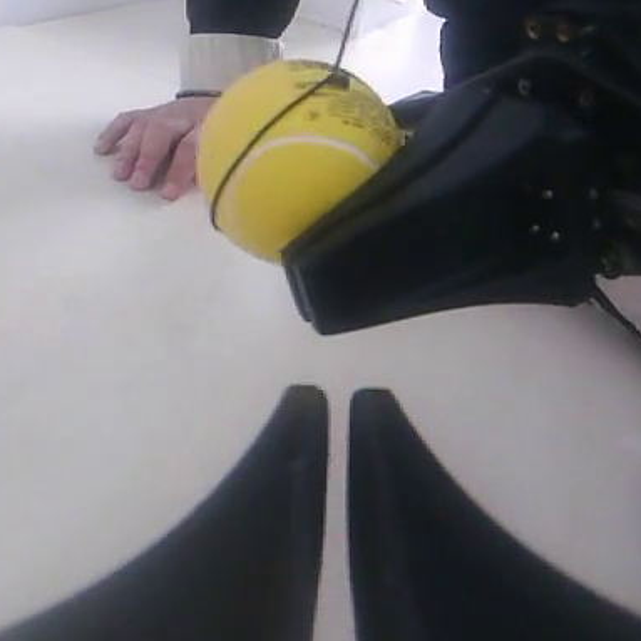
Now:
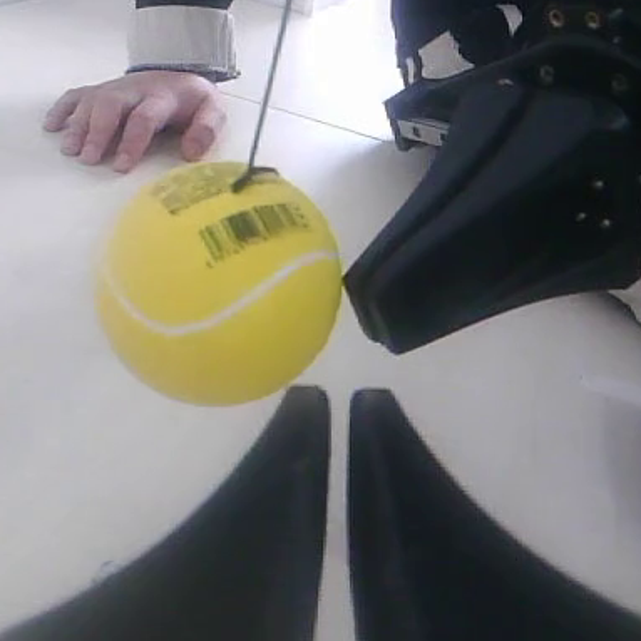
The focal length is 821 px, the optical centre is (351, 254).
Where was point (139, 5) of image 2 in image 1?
[193, 31]
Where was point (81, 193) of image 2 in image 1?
[128, 220]
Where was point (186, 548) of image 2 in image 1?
on the gripper
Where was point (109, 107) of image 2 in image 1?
[160, 133]
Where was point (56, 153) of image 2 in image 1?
[105, 177]
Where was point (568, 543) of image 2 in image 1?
hidden
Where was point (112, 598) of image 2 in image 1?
on the gripper
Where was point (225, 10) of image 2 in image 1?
[276, 40]
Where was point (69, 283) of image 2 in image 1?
[115, 316]
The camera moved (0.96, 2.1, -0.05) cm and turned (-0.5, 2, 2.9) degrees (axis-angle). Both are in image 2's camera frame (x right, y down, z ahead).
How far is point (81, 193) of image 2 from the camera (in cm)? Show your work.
In image 1: (128, 220)
Lens distortion: small
Corrected for the turn = (128, 220) rotated by (0.5, -2, -2.9) degrees = (95, 225)
Parallax in y = 225 - 193 = 32 px
Pixels from centre = 225 - 254 = -29 px
Depth = (focal length * move down - pixels from centre * move ahead) / parallax = (821 * 2.1 - (-29) * (-0.05)) / 32 = (1724.1 - 1.45) / 32 = 1722.65 / 32 = 53.8 cm
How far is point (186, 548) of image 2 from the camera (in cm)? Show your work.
In image 1: it moves with the camera, so can't triangulate
Estimated depth ~ 7.3 cm
